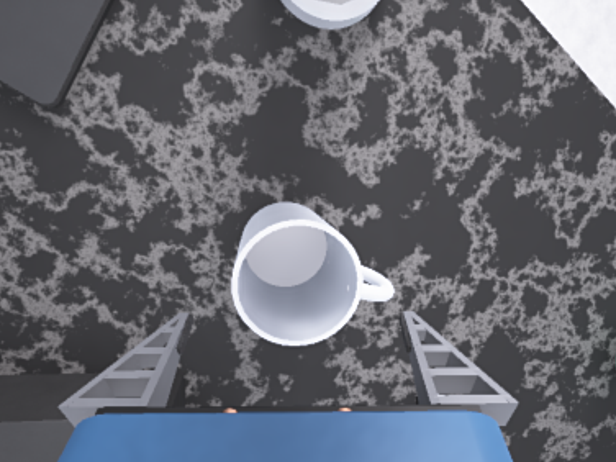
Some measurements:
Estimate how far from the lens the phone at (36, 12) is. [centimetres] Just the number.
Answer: 25.9
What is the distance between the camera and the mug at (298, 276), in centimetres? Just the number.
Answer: 31.4
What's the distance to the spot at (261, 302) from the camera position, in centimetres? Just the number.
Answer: 25.5
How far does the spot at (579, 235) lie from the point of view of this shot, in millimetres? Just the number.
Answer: 346
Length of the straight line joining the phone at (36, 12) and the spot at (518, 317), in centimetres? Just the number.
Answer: 45.3
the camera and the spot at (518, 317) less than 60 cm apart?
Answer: yes
